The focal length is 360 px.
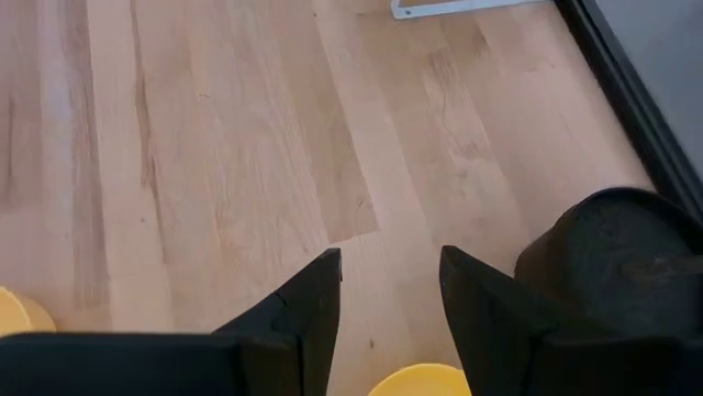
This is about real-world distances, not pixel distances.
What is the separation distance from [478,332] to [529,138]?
35.2cm

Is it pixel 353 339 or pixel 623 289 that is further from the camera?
pixel 353 339

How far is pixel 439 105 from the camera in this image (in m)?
0.38

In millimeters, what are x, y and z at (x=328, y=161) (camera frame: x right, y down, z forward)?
(-24, -38, 346)

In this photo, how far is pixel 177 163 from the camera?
0.33 m

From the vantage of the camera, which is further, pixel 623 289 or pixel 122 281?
pixel 122 281

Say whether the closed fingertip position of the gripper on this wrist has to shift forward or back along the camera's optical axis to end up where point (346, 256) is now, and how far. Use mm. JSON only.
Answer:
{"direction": "forward", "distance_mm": 210}

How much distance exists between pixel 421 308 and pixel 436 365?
0.06m

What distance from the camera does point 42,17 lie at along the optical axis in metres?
0.37

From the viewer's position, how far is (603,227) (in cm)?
25.6

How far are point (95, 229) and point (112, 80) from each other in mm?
152

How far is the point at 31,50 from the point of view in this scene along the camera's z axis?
1.156ft

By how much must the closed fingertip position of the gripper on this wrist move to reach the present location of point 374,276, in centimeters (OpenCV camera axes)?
(0.8, 4.9, 20.6)

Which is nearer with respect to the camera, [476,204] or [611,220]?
[611,220]

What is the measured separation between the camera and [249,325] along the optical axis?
6.0cm

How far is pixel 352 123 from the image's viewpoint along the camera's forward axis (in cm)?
36.1

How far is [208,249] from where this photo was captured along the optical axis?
0.31 m

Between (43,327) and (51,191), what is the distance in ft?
0.39

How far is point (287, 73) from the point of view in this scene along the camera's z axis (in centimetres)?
37.3

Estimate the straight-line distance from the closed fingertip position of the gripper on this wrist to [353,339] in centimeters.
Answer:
21.2

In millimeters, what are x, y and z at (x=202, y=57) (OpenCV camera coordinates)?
(-158, -149, 369)

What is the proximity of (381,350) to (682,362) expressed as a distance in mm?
284

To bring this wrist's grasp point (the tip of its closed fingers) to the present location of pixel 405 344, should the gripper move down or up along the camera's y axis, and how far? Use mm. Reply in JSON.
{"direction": "down", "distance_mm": 103}

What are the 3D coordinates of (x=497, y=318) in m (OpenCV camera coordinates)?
(0.028, 0.023, 0.070)

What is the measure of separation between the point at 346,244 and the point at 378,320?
0.233ft

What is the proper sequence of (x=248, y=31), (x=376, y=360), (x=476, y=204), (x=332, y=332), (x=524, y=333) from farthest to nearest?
(x=248, y=31) > (x=476, y=204) > (x=376, y=360) > (x=332, y=332) > (x=524, y=333)

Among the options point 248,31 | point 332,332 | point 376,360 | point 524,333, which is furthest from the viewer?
point 248,31
